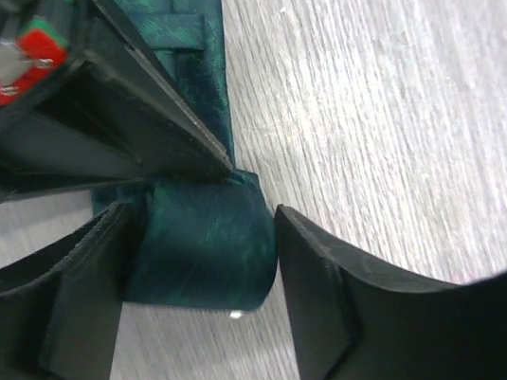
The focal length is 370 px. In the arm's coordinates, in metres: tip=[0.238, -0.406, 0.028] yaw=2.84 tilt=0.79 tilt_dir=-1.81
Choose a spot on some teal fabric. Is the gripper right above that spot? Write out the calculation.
Teal fabric: at (208, 250)
Where the gripper would land: (203, 212)
Gap right in the picture ≈ 0.004 m
Gap up in the picture ≈ -0.006 m
Picture right, in the arm's axes = (cos(yaw), sin(yaw)) = (cos(2.84), sin(2.84)) = (-0.955, 0.297)
Picture up, in the arm's axes = (-sin(yaw), cos(yaw)) = (-0.297, -0.955)
Move = gap right × picture right + gap up × picture up = 0.004 × (-0.955, 0.297) + (-0.006) × (-0.297, -0.955) = (-0.002, 0.007) m
New position = tip + move = (0.238, -0.406) + (-0.002, 0.007) = (0.236, -0.399) m
Distance to move = √((-0.002)² + 0.007²) = 0.007 m
Lined up (within 0.02 m)? 0.007 < 0.02, so yes
